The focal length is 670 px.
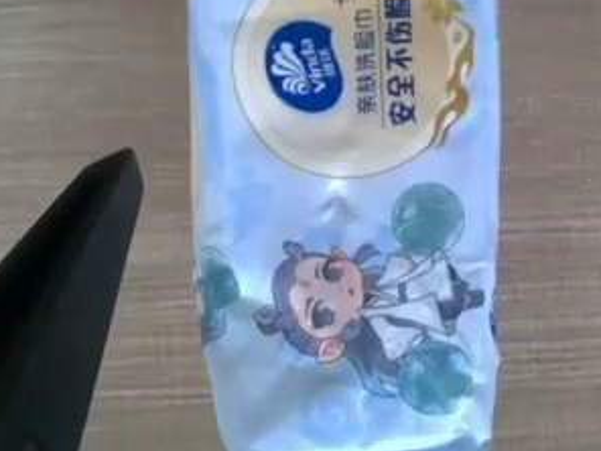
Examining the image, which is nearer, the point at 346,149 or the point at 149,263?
the point at 346,149

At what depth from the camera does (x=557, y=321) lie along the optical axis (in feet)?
0.893

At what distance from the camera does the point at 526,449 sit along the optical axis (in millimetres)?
279

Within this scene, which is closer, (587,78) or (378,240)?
(378,240)

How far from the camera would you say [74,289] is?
94 mm

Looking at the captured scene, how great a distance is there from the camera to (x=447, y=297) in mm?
163

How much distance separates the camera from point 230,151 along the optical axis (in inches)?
6.65

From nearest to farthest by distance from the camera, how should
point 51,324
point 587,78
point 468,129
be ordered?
1. point 51,324
2. point 468,129
3. point 587,78

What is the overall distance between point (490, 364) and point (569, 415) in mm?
132

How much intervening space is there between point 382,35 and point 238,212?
2.24 inches

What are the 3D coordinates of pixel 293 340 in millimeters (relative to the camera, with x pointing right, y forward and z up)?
(-1, 171, -29)

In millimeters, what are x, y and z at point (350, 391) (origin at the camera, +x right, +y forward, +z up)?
(13, 168, -42)

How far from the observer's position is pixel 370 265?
0.164 meters

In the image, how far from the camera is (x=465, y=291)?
0.537ft

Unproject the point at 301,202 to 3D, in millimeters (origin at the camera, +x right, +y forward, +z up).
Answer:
(1, 166, 6)

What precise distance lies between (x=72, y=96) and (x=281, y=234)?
0.481 ft

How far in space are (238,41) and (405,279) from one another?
0.072 m

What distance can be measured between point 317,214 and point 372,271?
20 mm

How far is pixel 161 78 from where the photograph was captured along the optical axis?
0.885 feet

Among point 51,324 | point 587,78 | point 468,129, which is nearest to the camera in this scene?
point 51,324

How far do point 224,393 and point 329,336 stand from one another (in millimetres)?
35

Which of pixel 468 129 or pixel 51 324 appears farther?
pixel 468 129

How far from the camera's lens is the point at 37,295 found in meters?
0.089
